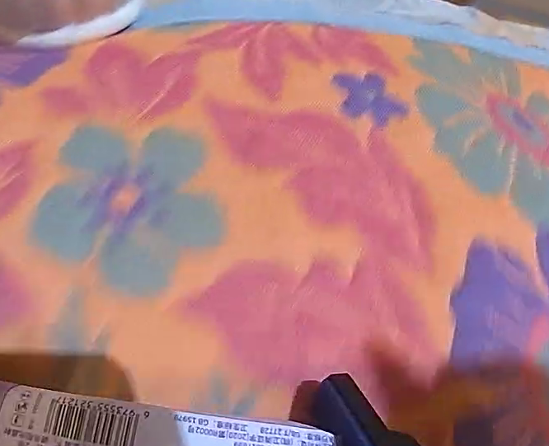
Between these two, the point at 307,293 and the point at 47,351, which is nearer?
the point at 47,351

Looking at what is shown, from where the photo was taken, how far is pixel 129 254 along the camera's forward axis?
0.467ft

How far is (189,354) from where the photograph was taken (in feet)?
0.42

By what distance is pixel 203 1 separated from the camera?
0.785 feet

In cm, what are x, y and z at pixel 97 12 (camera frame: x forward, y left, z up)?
(19.7, 7.2, 9.2)

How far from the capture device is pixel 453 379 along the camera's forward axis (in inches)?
5.32

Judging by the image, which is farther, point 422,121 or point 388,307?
point 422,121

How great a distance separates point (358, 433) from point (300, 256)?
6.2 cm

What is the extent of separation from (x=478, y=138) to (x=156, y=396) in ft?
0.53

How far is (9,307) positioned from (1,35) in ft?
0.47

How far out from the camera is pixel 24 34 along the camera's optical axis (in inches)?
7.61

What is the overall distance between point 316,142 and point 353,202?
2.8cm

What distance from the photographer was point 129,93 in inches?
7.21

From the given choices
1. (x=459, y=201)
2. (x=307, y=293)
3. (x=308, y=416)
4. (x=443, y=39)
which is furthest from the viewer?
(x=443, y=39)

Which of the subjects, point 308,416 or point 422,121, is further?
point 422,121

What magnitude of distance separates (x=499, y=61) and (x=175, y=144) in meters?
0.18

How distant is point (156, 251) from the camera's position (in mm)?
144

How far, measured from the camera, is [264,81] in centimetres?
19.6

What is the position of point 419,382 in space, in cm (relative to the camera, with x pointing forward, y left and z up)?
(13.3, -4.2, -4.3)

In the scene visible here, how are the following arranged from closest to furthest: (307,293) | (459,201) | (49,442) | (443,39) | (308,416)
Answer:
(49,442) < (308,416) < (307,293) < (459,201) < (443,39)

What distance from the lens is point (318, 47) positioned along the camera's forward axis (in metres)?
0.22

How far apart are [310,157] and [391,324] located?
65 millimetres

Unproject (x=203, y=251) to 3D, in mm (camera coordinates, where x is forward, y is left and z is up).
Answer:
(147, 21, -8)
